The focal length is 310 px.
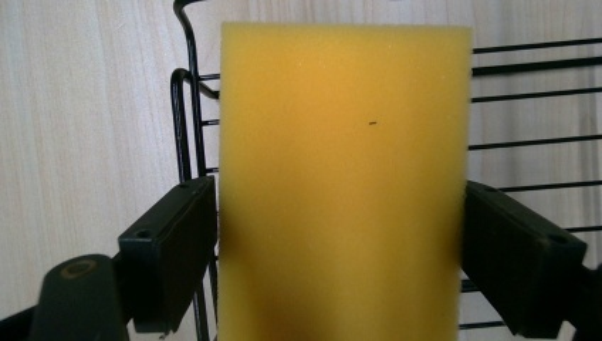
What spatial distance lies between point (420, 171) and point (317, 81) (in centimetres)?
3.1

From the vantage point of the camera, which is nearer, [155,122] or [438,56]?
[438,56]

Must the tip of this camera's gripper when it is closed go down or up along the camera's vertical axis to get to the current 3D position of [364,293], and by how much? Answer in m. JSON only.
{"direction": "down", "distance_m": 0.022}

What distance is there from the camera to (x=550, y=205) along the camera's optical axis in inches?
5.99

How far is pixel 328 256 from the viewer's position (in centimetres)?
7.0

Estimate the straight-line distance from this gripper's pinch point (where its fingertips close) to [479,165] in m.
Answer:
0.089

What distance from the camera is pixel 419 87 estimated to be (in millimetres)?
69

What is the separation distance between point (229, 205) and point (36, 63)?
0.154 meters

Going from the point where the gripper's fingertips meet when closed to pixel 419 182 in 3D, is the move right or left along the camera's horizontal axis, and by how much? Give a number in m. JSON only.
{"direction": "right", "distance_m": 0.018}

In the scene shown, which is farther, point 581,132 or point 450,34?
point 581,132

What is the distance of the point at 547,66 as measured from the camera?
0.148 m

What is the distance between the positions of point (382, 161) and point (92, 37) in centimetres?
16.1

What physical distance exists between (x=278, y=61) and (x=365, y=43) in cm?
1.9

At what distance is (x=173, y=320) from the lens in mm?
69

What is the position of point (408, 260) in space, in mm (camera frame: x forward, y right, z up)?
(71, 25, -21)

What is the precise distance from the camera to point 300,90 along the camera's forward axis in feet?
0.222

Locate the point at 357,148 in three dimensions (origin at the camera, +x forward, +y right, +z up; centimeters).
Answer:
(6.9, 1.3, 0.5)

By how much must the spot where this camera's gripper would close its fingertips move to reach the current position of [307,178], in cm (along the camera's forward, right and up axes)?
(-4.3, -0.7, 0.5)

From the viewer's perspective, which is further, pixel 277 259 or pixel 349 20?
pixel 349 20

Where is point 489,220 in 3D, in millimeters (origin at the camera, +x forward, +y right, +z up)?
(76, 47, -13)

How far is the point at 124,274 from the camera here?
0.062 metres

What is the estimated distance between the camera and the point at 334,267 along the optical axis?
0.070 m

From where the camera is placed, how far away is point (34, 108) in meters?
0.155

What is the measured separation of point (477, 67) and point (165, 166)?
0.530 ft
